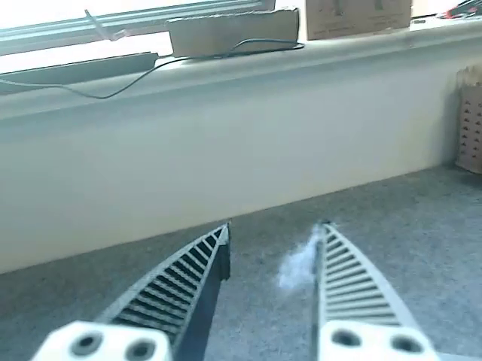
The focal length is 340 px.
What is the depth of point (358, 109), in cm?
55.2
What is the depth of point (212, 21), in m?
0.468
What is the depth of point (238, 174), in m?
0.541
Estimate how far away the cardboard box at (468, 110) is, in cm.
57.4
